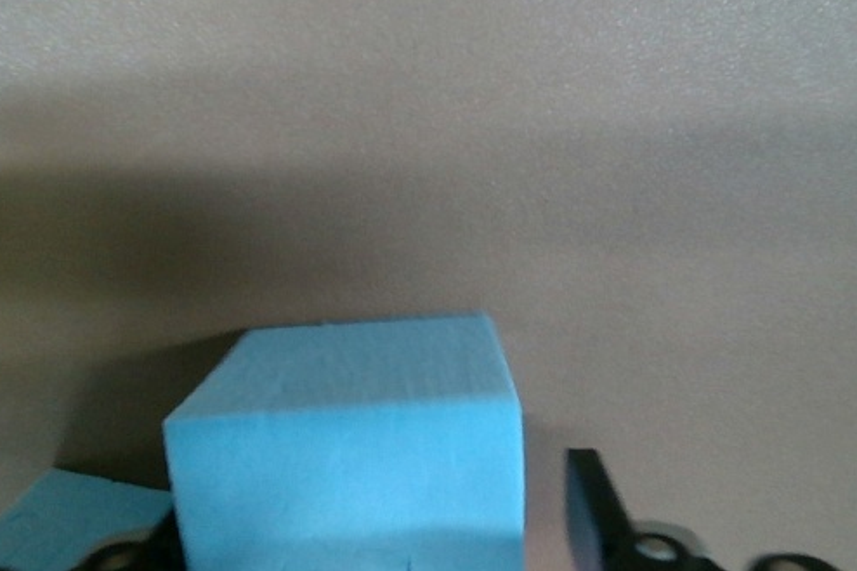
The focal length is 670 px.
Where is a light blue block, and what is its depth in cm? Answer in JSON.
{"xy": [347, 455], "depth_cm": 11.1}
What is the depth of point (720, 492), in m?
0.18
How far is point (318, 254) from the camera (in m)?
0.16
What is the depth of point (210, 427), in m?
0.11
